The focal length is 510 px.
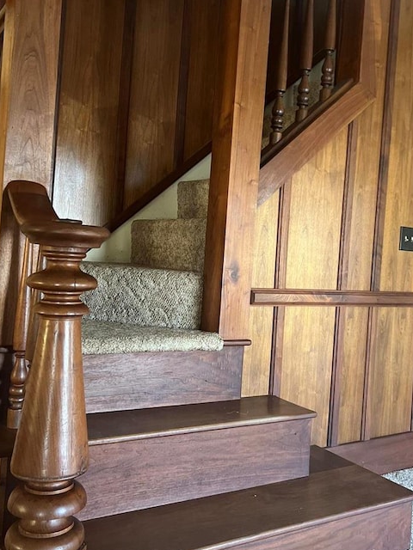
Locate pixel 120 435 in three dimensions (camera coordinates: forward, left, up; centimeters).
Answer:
(144, 23, -44)

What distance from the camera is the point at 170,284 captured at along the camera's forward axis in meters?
1.95

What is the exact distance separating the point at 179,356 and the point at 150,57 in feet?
6.19

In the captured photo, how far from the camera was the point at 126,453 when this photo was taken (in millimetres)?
1452

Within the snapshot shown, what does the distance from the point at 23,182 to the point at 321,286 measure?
1302 mm

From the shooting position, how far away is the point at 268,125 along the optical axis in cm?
291

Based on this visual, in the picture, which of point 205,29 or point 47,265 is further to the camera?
point 205,29

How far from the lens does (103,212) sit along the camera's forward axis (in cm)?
279

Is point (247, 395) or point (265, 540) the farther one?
point (247, 395)

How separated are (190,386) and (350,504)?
24.2 inches

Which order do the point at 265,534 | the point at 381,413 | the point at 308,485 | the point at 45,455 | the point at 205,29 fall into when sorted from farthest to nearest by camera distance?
the point at 205,29 > the point at 381,413 > the point at 308,485 > the point at 265,534 > the point at 45,455

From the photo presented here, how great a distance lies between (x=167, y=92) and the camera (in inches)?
115

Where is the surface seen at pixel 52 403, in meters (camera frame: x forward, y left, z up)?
(1.14, 0.33, -0.28)

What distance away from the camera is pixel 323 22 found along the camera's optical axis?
11.4ft

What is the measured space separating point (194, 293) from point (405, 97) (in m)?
1.43

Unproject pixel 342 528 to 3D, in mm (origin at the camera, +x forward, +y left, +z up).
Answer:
(1552, -402, -750)

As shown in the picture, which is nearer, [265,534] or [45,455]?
[45,455]

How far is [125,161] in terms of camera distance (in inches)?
111

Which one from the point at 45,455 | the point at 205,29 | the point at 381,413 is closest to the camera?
the point at 45,455

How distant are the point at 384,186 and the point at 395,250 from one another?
312mm

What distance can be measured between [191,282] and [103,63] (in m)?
1.50

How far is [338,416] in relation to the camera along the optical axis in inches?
90.2

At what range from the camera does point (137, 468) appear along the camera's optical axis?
1.47 metres
